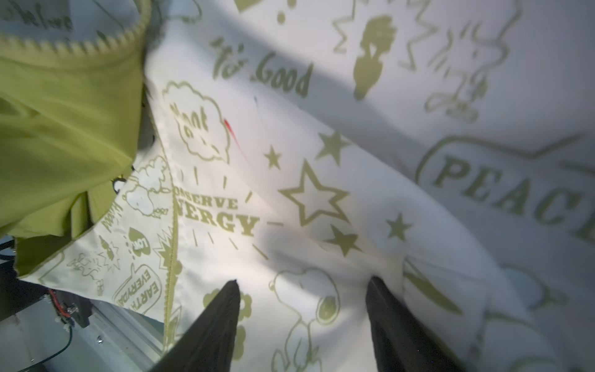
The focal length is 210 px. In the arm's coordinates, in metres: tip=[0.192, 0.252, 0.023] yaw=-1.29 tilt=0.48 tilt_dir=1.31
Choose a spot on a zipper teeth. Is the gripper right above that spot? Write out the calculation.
Zipper teeth: pixel (77, 50)
Going straight down, the gripper lands at: (304, 276)
Error right in the image ~ -0.085 m
Error up in the image ~ 0.095 m
Image right, in the arm's axes = (cos(yaw), sin(yaw)) = (cos(-1.29), sin(-1.29)) = (0.277, -0.961)
Image up, in the arm's axes = (-sin(yaw), cos(yaw)) = (0.961, 0.277)
Move = error right * image right + error up * image up = -0.085 * (0.277, -0.961) + 0.095 * (0.961, 0.277) = (0.068, 0.108) m
Target = tip + move = (0.192, 0.252) + (0.068, 0.108) = (0.260, 0.360) m
Length of the move = sqrt(0.068**2 + 0.108**2) = 0.128 m
Lined up (within 0.02 m)? 0.128 >= 0.02, so no
